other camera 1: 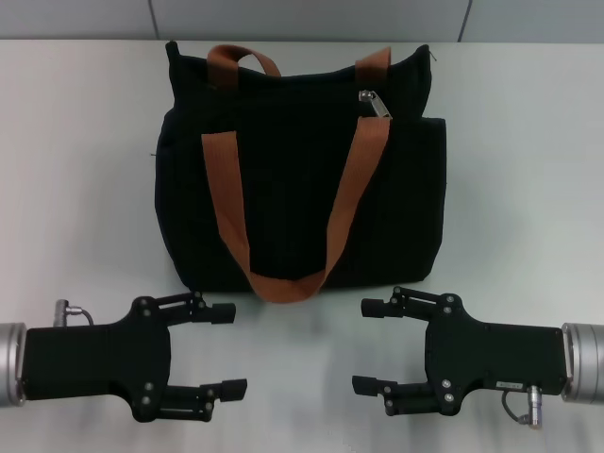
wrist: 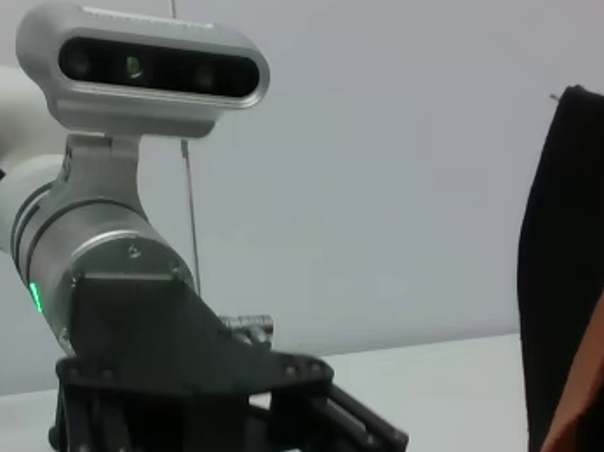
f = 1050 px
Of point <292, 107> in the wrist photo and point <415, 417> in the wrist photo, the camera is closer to point <415, 417> in the wrist photo.
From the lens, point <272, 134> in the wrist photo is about 82.2 centimetres away.
